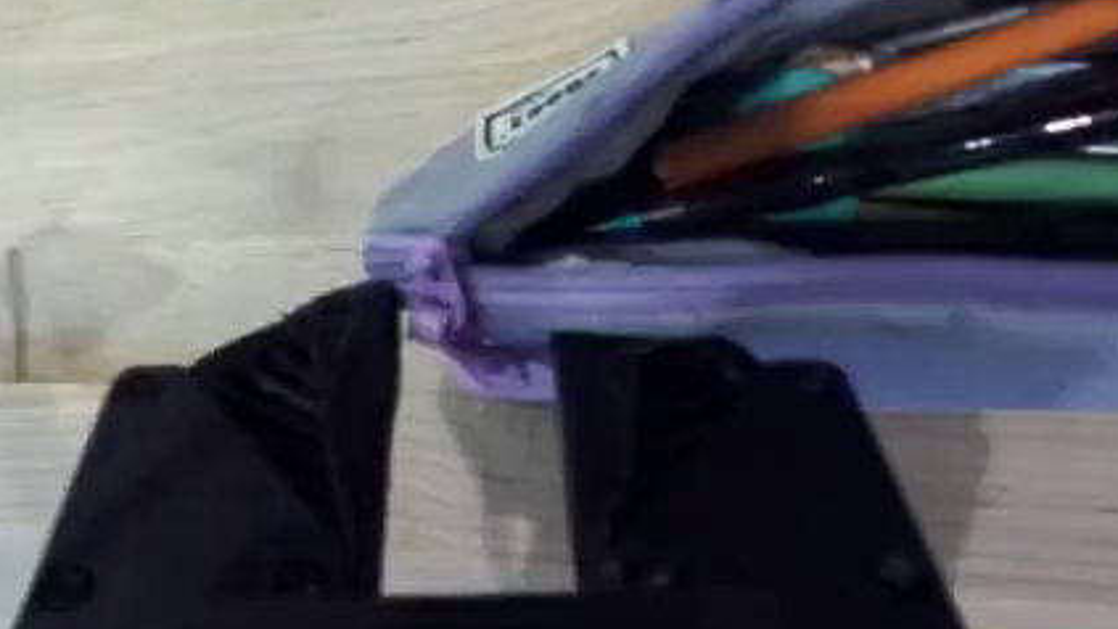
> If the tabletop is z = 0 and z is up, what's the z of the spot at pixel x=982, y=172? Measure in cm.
3.6
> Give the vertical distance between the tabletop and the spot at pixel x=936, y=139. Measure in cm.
3.7
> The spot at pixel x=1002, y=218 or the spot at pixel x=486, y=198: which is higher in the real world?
spot at pixel x=486, y=198
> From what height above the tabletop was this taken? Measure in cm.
26.1
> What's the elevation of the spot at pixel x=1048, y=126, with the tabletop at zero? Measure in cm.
3.4
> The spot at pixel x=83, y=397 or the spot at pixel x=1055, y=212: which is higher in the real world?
spot at pixel x=1055, y=212
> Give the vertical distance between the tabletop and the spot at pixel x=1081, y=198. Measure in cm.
3.3
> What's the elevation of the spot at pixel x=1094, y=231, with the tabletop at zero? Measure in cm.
3.2
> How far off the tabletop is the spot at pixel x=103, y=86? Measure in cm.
0.0
